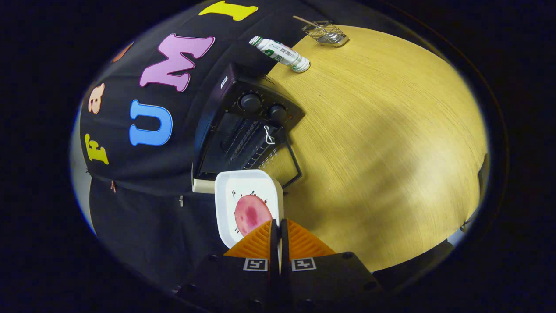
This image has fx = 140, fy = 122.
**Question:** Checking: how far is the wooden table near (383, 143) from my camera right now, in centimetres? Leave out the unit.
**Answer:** 19.3

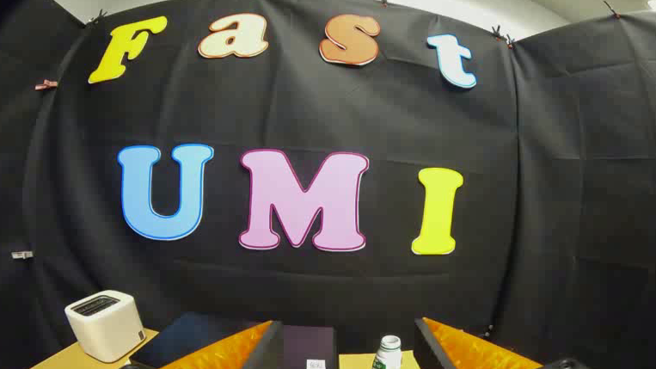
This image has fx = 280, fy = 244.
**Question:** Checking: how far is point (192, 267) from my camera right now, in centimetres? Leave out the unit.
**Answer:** 71.1

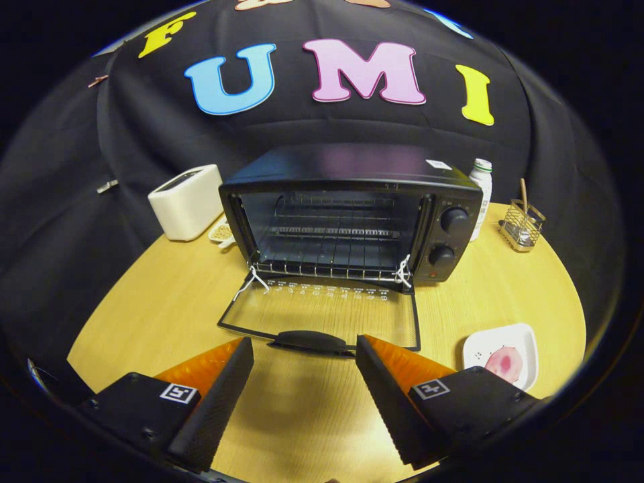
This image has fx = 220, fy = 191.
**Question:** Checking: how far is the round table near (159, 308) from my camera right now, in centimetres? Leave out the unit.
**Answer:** 33.8

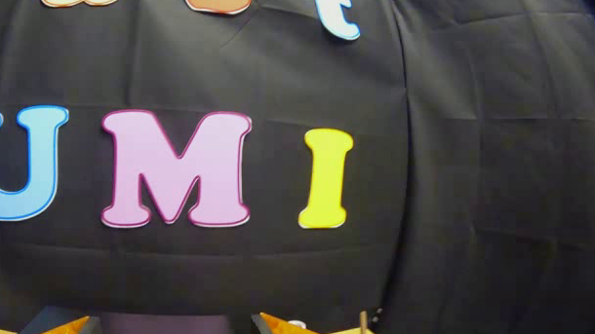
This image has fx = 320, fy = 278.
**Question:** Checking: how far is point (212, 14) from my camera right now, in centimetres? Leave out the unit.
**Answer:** 75.1

